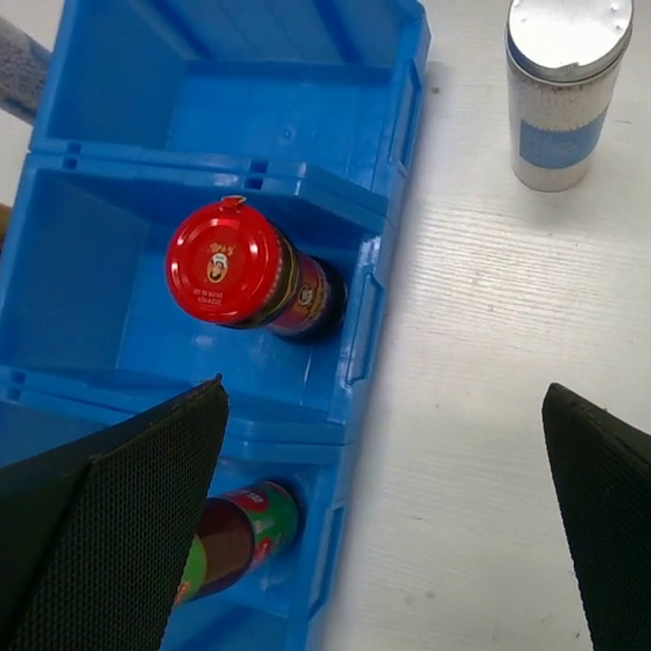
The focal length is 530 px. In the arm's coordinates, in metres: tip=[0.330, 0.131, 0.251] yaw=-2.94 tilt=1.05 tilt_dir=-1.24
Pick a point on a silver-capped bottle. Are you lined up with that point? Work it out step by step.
Silver-capped bottle: pixel (562, 109)
Going straight down, the gripper lands at: (469, 406)
Error right in the picture: about 0.062 m
Error up in the picture: about 0.153 m
Picture right, in the arm's axes = (cos(yaw), sin(yaw)) = (cos(-2.94), sin(-2.94)) = (-0.980, -0.200)
Picture up, in the arm's axes = (-sin(yaw), cos(yaw)) = (0.200, -0.980)
Move = error right * picture right + error up * picture up = 0.062 * (-0.980, -0.200) + 0.153 * (0.200, -0.980) = (-0.030, -0.162) m
New position = tip + move = (0.330, 0.131) + (-0.030, -0.162) = (0.300, -0.031) m
Distance to move = sqrt((-0.030)^2 + (-0.162)^2) = 0.165 m
Lined up (within 0.02 m)? 0.165 >= 0.02, so no
